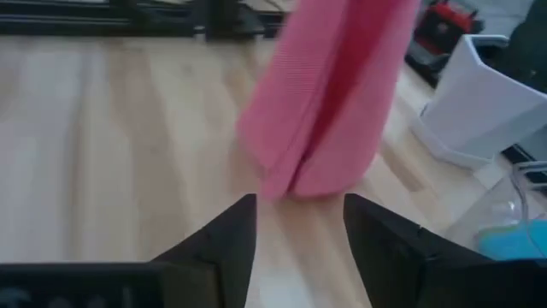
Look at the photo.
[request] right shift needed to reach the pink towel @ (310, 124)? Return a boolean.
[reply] true
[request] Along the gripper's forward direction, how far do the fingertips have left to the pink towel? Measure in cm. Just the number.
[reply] 14.4
